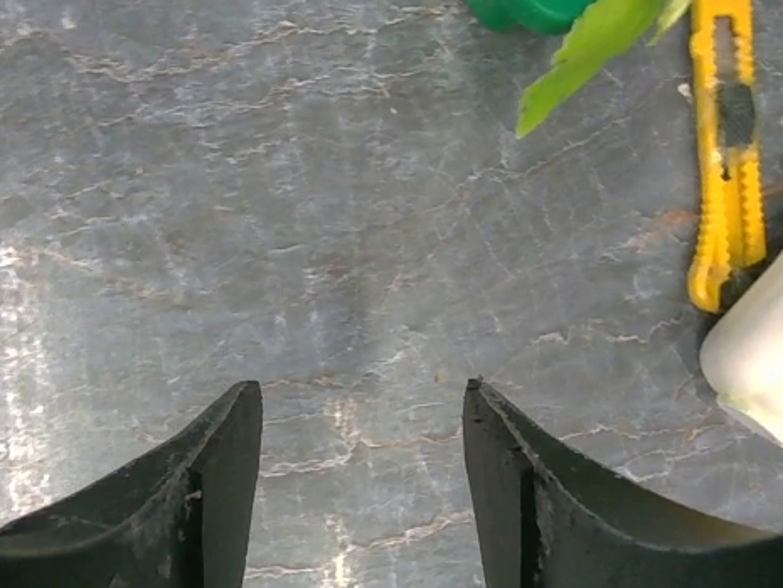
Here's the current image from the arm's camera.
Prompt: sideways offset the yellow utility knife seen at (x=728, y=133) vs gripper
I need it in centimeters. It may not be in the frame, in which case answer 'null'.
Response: 13.8 cm to the right

